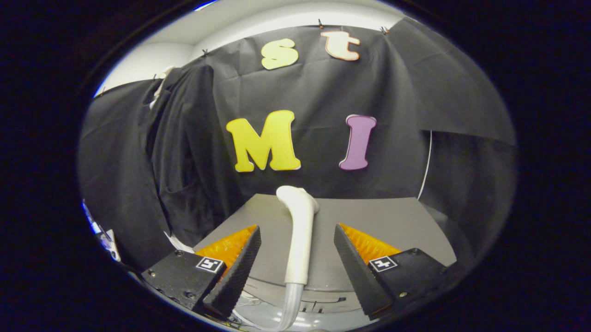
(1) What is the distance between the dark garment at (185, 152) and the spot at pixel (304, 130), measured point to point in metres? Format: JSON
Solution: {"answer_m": 0.524}
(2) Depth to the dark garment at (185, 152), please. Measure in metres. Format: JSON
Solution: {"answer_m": 0.272}
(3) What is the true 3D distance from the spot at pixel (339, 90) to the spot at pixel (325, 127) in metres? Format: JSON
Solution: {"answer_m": 0.226}
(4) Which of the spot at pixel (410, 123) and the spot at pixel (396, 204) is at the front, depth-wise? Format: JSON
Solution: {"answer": "spot at pixel (396, 204)"}
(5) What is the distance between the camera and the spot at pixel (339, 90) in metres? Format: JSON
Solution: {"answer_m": 0.580}
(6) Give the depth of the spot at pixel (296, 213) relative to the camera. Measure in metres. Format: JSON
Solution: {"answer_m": 0.268}
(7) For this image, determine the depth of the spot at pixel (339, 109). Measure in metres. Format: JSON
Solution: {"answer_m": 0.615}
